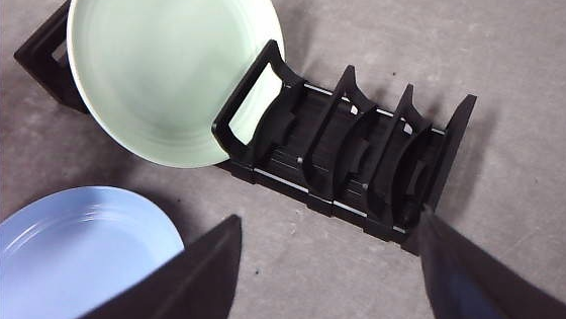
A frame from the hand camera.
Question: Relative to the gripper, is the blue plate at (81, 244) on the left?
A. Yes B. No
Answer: A

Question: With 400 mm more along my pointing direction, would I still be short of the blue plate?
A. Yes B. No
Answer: B

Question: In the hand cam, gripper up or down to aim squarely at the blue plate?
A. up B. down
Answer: B

